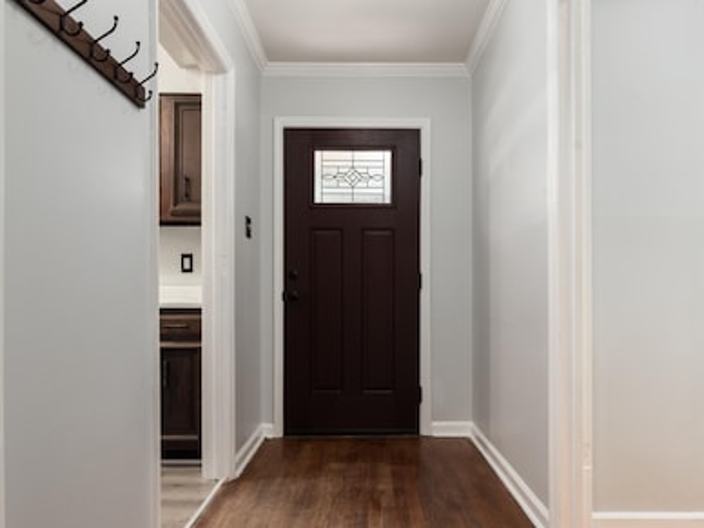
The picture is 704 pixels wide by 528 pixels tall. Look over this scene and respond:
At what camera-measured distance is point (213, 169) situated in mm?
3133

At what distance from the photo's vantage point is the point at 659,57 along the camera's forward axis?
2.38 meters

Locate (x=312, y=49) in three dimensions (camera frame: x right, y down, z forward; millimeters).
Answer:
(-231, -1286, 3980)

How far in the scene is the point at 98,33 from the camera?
5.23ft

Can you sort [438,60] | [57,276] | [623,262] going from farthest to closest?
1. [438,60]
2. [623,262]
3. [57,276]

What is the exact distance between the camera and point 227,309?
3.12 m

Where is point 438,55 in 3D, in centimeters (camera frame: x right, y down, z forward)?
(54, -128, 404)

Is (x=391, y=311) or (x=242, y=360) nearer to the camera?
(x=242, y=360)

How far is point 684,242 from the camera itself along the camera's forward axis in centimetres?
237

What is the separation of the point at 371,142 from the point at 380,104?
251 mm

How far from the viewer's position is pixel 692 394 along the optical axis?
92.9 inches

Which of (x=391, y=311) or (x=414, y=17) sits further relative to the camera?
(x=391, y=311)

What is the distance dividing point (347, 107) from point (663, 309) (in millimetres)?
2483

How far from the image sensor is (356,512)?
8.57 ft

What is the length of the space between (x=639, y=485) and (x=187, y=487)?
6.39 ft

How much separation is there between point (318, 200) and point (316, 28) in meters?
1.04

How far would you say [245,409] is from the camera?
3.53 metres

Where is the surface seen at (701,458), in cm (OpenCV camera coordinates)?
(131, 73, 234)

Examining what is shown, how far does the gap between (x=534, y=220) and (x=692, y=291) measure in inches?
25.1

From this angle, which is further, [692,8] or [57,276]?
[692,8]

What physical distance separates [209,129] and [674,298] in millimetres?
2163

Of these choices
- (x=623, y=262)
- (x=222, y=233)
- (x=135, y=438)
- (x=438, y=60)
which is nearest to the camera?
(x=135, y=438)

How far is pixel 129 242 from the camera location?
1.77m
